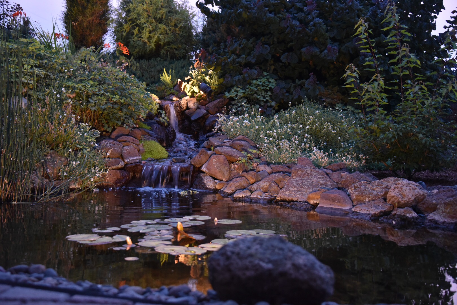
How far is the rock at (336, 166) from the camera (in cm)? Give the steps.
Endpoints: (324, 168), (345, 163)
Real size ≈ 38.5 cm
Size in the image = √((345 - 324)² + (168 - 163)²) = 22 px
Focal length ≈ 350 px
Distance = focal length · real size / size in the image = 350 · 38.5 / 22 = 612.5 cm
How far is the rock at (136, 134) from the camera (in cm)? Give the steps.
Endpoints: (129, 132), (141, 138)
Real size ≈ 31.4 cm
Size in the image = √((141 - 129)² + (138 - 132)²) = 13 px
Distance = focal length · real size / size in the image = 350 · 31.4 / 13 = 845.4 cm
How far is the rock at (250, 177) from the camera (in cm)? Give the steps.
Endpoints: (240, 174), (256, 174)
Real size ≈ 28.6 cm
Size in the image = 256 - 240 = 16 px
Distance = focal length · real size / size in the image = 350 · 28.6 / 16 = 625.6 cm
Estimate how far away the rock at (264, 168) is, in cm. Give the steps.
Endpoints: (255, 168), (272, 172)
Real size ≈ 32.1 cm
Size in the image = √((272 - 255)² + (172 - 168)²) = 17 px
Distance = focal length · real size / size in the image = 350 · 32.1 / 17 = 660.9 cm
